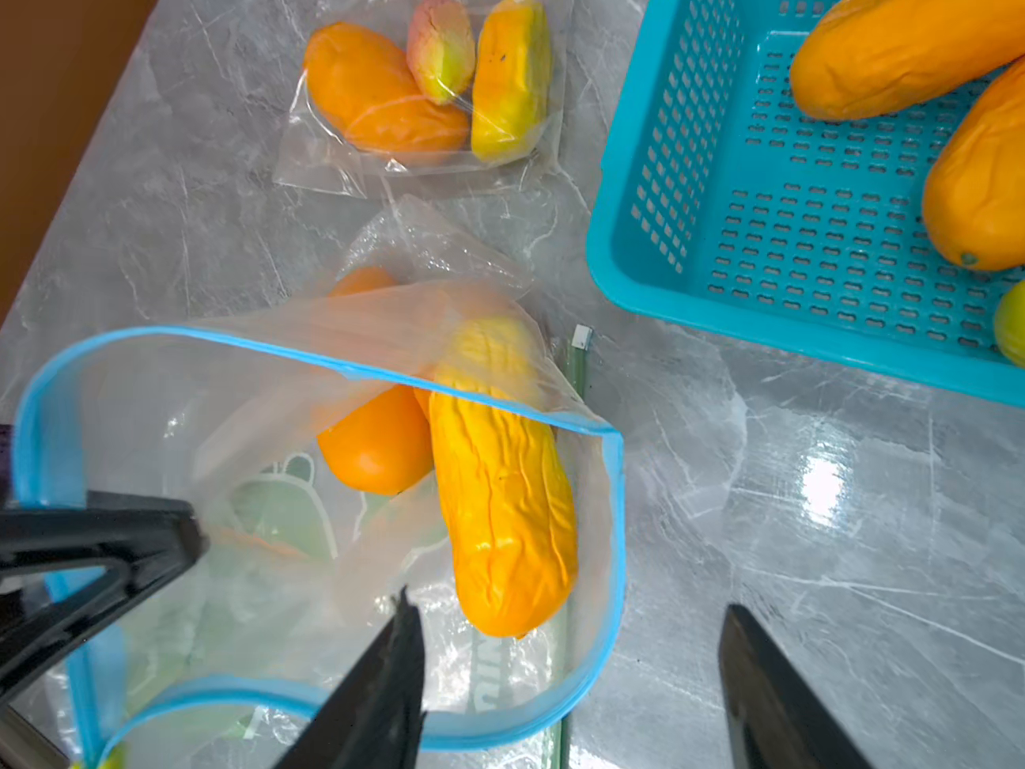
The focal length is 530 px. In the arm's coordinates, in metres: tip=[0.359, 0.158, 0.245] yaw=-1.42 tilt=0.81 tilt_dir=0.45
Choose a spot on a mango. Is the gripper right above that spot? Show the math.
Mango: pixel (501, 492)
Spot straight below the gripper: (692, 549)
Offset right in the picture ≈ -0.056 m
Offset up in the picture ≈ 0.025 m
Picture right, in the arm's axes = (cos(yaw), sin(yaw)) = (cos(-1.42), sin(-1.42)) = (0.150, -0.989)
Picture up, in the arm's axes = (-sin(yaw), cos(yaw)) = (0.989, 0.150)
Move = offset right × picture right + offset up × picture up = -0.056 × (0.150, -0.989) + 0.025 × (0.989, 0.150) = (0.016, 0.059) m
Target = tip + move = (0.359, 0.158) + (0.016, 0.059) = (0.375, 0.217) m
Distance to move = √(0.016² + 0.059²) = 0.061 m
Lined up (within 0.02 m)? 0.061 ≥ 0.02, so no
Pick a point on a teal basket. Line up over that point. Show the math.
Teal basket: pixel (660, 137)
Spot straight below the gripper: (692, 549)
Offset right in the picture ≈ 0.002 m
Offset up in the picture ≈ 0.195 m
Picture right, in the arm's axes = (cos(yaw), sin(yaw)) = (cos(-1.42), sin(-1.42)) = (0.150, -0.989)
Picture up, in the arm's axes = (-sin(yaw), cos(yaw)) = (0.989, 0.150)
Move = offset right × picture right + offset up × picture up = 0.002 × (0.150, -0.989) + 0.195 × (0.989, 0.150) = (0.193, 0.027) m
Target = tip + move = (0.359, 0.158) + (0.193, 0.027) = (0.552, 0.185) m
Distance to move = √(0.193² + 0.027²) = 0.195 m
Lined up before moving (within 0.02 m)? 0.195 ≥ 0.02, so no
